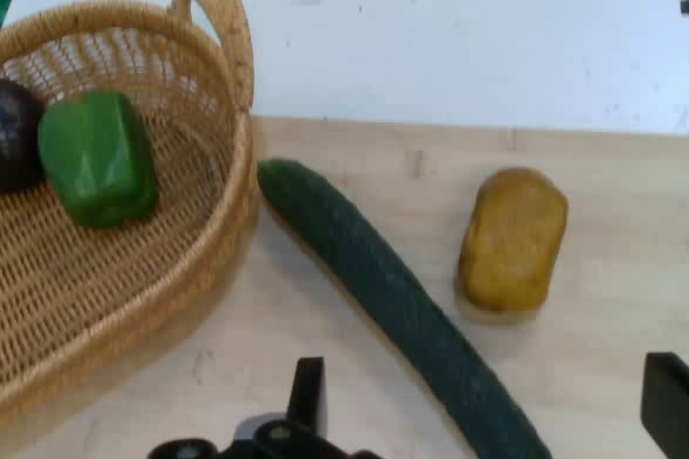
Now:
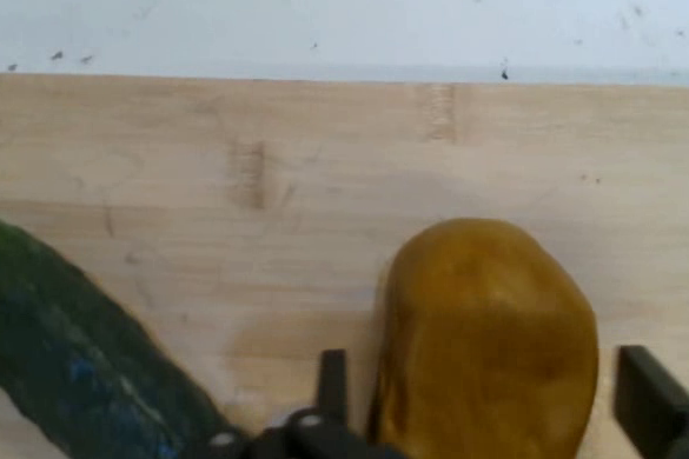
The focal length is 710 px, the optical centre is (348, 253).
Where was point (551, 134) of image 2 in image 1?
[564, 151]
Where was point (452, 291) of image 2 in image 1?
[504, 186]
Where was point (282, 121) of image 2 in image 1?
[431, 141]
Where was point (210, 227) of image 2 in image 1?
[393, 185]
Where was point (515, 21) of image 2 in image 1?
[549, 104]
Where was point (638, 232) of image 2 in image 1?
[605, 194]
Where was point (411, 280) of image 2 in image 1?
[487, 186]
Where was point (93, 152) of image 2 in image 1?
[341, 152]
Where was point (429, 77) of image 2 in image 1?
[505, 126]
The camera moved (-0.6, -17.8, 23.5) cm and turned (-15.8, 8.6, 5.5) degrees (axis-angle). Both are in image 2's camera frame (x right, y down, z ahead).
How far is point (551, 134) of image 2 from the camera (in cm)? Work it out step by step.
Match in image 1: (564, 151)
Lens distortion: small
With the camera's turn undone = (564, 151) rotated by (15.8, -8.6, -5.5) degrees = (444, -72)
Disparity in y = -72 - 134 = -206 px
Pixels from centre = -72 - 253 = -325 px
Depth = (focal length * move down - pixels from centre * move ahead) / disparity = (710 * (-17.8) - (-325) * 23.5) / (-206) = (-12638 - (-7637.5)) / (-206) = -5000.5 / (-206) = 24.3 cm
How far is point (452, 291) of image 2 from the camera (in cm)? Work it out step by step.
Match in image 1: (504, 186)
Lens distortion: small
With the camera's turn undone = (504, 186) rotated by (15.8, -8.6, -5.5) degrees = (384, -29)
Disparity in y = -29 - 291 = -320 px
Pixels from centre = -29 - 253 = -282 px
Depth = (focal length * move down - pixels from centre * move ahead) / disparity = (710 * (-17.8) - (-282) * 23.5) / (-320) = (-12638 - (-6627)) / (-320) = -6011 / (-320) = 18.8 cm
